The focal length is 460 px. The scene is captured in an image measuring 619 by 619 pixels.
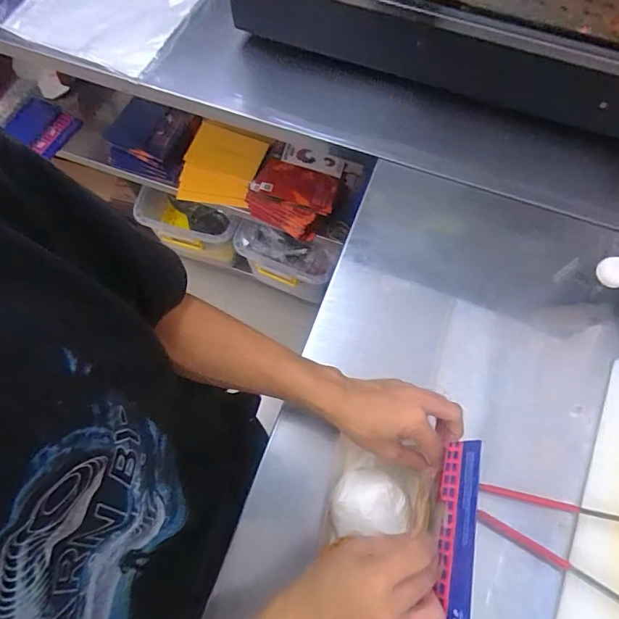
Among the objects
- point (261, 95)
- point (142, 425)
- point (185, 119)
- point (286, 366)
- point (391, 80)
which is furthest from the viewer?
point (185, 119)

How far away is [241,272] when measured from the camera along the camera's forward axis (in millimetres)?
1369

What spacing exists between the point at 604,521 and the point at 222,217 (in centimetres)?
107.5

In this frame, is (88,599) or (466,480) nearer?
(88,599)

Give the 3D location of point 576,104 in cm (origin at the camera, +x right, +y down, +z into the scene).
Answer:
(37.7, -28.9, 65.6)

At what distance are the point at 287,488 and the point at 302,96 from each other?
0.825m

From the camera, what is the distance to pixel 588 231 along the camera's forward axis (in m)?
0.650

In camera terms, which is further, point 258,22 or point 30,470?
point 258,22

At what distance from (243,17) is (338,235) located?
1.477 feet

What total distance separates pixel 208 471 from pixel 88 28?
0.761 m

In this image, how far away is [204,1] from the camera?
82.4 centimetres

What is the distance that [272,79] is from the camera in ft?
2.720

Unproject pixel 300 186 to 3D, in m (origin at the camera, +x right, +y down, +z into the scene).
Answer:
(-0.019, -0.263, 0.993)

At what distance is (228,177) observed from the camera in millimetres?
1058

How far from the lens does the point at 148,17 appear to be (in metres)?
0.800

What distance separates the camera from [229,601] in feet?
2.003

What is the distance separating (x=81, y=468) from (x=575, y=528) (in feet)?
1.680

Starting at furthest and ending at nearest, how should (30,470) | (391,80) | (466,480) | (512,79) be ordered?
1. (391,80)
2. (512,79)
3. (466,480)
4. (30,470)

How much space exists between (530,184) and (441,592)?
0.655m

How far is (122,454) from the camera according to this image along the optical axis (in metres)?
0.308

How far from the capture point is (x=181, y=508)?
39.5 centimetres

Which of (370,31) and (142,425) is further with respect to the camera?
(370,31)

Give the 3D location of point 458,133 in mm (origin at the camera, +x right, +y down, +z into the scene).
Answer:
(249, -295, 776)
